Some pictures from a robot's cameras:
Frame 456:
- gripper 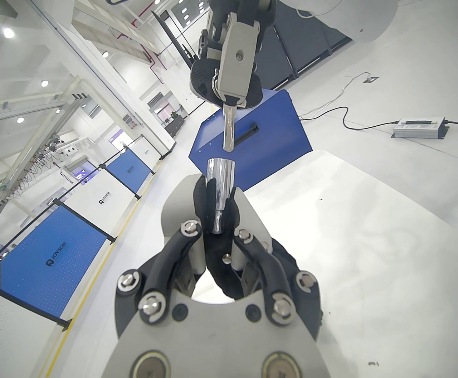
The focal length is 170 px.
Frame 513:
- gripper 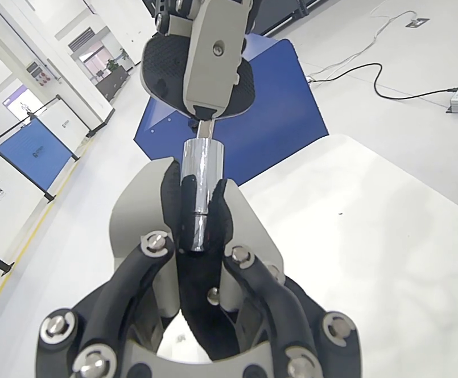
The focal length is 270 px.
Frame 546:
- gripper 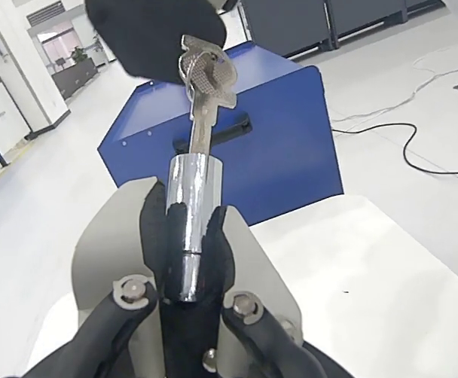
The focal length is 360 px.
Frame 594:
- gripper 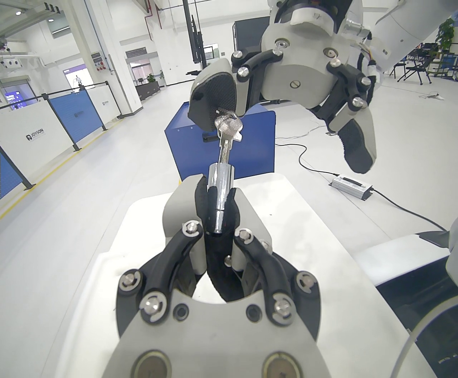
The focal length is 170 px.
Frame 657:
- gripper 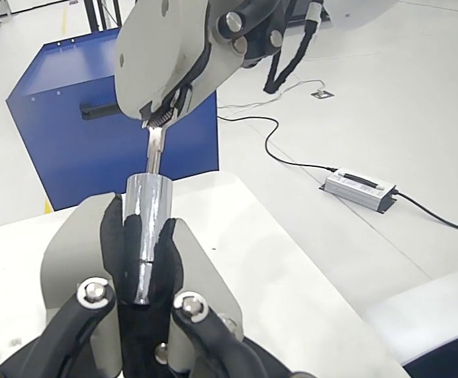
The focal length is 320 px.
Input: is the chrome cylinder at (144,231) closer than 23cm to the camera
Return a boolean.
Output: True
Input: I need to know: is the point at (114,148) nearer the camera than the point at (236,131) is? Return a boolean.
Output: True
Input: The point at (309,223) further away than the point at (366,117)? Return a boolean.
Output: False
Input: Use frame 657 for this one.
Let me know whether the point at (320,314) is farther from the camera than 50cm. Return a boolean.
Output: False
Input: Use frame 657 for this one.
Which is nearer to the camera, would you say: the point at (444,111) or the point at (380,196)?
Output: point at (380,196)
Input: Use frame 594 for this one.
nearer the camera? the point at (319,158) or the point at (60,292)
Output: point at (60,292)
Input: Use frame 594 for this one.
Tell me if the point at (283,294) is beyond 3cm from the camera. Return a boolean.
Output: True
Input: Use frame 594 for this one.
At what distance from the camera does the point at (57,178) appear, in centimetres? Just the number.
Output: 259.5
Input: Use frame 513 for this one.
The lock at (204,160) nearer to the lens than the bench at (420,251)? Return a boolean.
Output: True
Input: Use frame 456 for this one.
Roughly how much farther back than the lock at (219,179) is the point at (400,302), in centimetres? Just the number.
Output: 9.4
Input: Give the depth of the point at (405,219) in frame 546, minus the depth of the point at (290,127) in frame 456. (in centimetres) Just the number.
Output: 89.5
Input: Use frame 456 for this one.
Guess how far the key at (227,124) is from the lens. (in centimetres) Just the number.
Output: 13.0
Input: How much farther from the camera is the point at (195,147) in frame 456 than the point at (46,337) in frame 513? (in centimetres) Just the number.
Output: 66.8
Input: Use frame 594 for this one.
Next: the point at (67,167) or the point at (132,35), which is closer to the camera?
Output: point at (67,167)
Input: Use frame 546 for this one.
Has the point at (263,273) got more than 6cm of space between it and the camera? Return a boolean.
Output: True
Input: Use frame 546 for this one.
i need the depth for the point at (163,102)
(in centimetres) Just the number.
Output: 83.6
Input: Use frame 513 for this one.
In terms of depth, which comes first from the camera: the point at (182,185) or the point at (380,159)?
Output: point at (182,185)
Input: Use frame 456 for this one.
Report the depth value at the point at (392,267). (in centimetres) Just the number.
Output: 24.4
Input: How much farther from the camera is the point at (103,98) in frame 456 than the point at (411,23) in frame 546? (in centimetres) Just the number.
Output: 67.4
